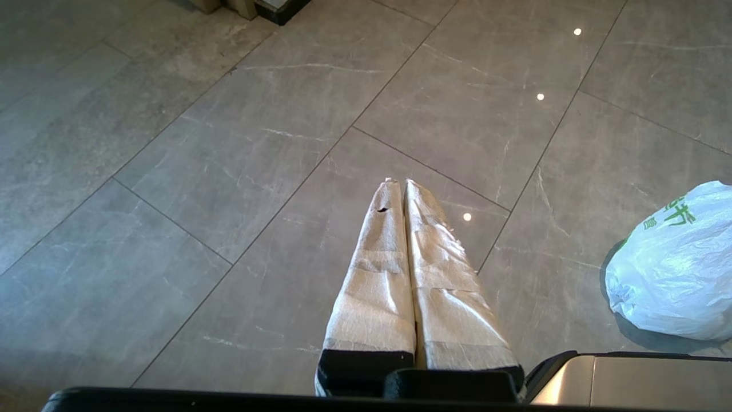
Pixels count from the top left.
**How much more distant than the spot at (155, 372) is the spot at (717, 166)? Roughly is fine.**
About 174 mm.

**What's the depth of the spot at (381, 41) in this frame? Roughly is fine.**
About 1028 mm.

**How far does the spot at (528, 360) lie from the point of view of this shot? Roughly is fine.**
About 660 mm.

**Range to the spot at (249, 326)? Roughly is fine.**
About 695 mm.

